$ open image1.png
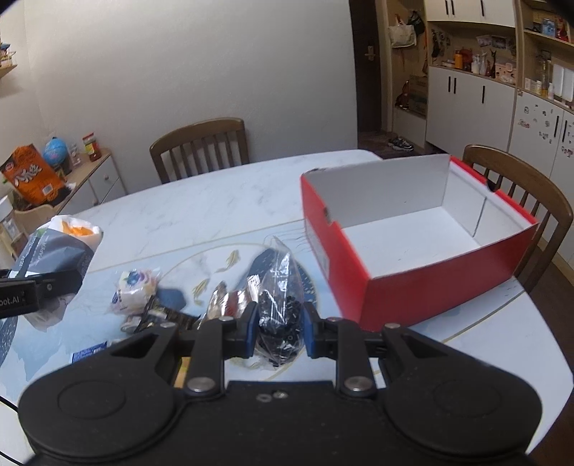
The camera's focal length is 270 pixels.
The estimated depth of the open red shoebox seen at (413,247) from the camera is 38 centimetres.
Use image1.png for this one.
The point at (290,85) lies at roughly 112 centimetres from the camera.
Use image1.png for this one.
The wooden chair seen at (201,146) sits 119 centimetres from the camera.
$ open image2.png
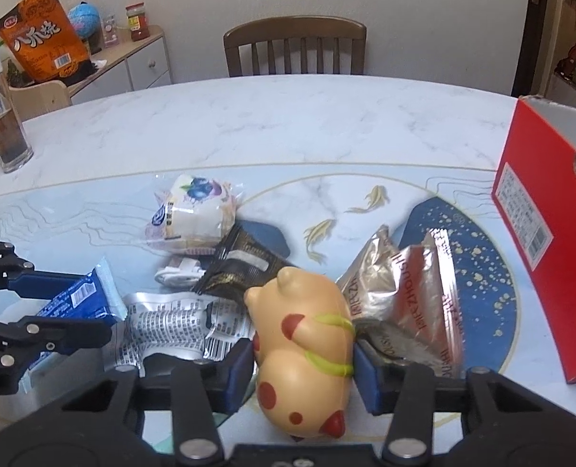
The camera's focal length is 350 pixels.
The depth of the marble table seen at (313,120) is 44 centimetres.
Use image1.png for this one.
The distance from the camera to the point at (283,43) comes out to 98 centimetres.
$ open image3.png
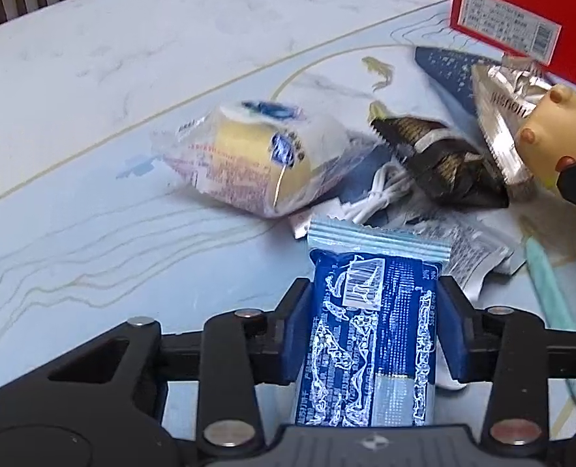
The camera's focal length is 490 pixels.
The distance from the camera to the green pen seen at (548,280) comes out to 20 centimetres.
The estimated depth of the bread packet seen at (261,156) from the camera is 22 centimetres.
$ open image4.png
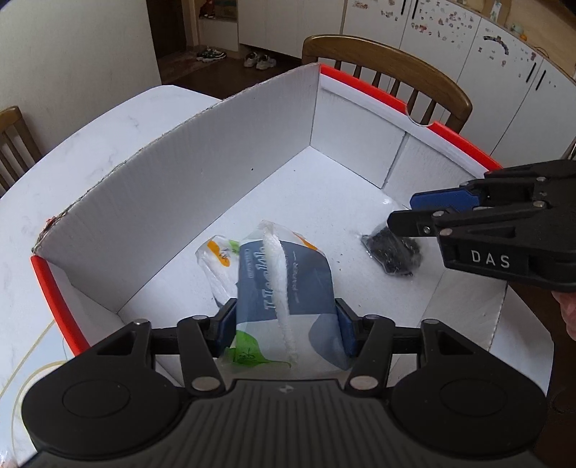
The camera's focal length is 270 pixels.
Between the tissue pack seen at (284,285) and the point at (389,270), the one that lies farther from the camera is the point at (389,270).
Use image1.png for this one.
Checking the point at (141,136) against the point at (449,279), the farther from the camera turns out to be the point at (141,136).
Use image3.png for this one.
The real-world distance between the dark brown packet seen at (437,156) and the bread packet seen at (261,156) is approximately 8 centimetres.
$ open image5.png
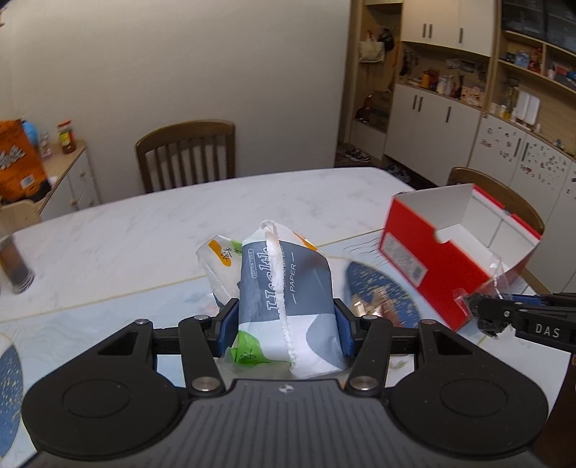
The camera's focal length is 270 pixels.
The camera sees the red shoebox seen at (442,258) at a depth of 33 centimetres.
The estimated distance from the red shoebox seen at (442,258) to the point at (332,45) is 126 centimetres.
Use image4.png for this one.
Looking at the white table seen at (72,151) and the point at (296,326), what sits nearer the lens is the point at (296,326).
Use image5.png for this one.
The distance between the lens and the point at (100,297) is 34 centimetres.
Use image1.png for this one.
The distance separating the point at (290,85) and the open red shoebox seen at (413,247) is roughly 108 centimetres.
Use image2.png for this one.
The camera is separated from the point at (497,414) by 6 centimetres.
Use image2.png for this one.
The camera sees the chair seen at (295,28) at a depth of 100 centimetres.
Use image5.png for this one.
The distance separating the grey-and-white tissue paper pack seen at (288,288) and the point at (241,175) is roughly 128 centimetres.
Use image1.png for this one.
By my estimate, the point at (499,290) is 28 centimetres from the camera.
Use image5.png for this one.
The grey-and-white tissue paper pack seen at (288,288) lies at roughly 13 centimetres from the camera.
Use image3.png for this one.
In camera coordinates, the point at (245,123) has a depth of 23 centimetres.
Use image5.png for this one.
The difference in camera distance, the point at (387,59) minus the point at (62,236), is 198 centimetres.
